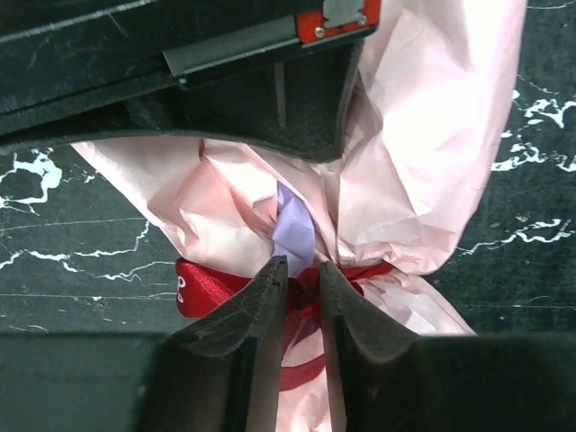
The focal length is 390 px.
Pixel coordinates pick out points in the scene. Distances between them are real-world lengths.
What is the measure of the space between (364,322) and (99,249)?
6.16 inches

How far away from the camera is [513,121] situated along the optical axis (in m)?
0.176

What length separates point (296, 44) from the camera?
0.283 ft

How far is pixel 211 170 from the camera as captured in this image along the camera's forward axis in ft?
0.512

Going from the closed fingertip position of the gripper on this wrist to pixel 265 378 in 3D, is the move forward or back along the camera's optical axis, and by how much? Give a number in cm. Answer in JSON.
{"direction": "back", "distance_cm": 5.2}

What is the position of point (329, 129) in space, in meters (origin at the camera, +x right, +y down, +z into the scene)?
(0.015, -0.030, 0.136)

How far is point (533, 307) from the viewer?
0.196m

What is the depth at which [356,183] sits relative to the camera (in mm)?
145

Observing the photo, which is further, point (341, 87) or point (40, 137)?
point (341, 87)

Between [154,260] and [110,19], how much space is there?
143 millimetres

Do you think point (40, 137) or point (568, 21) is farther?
point (568, 21)

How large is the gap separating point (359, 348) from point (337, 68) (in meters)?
0.080

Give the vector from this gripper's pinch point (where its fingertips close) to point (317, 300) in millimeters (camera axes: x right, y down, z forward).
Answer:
(6, 13, 1)

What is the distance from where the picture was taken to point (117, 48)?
7.5 cm

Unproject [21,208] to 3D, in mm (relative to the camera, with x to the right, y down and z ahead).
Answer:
(-128, -4, 192)

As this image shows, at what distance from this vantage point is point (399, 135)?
132 mm

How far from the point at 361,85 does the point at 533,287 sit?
14.3 centimetres

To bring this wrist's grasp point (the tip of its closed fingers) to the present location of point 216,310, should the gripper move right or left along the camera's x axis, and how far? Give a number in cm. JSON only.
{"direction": "left", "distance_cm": 2.2}

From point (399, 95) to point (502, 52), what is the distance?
0.114 ft

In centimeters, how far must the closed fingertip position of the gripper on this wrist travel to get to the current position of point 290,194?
2.8

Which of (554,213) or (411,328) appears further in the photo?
(554,213)

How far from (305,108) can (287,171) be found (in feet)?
0.103

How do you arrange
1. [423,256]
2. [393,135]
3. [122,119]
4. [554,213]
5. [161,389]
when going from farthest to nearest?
[554,213] → [423,256] → [393,135] → [122,119] → [161,389]

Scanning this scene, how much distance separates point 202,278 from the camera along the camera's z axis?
0.157 metres

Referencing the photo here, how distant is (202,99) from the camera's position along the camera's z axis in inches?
4.30

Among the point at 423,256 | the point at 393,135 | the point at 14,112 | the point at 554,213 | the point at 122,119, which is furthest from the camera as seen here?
the point at 554,213

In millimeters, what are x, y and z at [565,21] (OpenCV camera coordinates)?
(124, -87, 166)
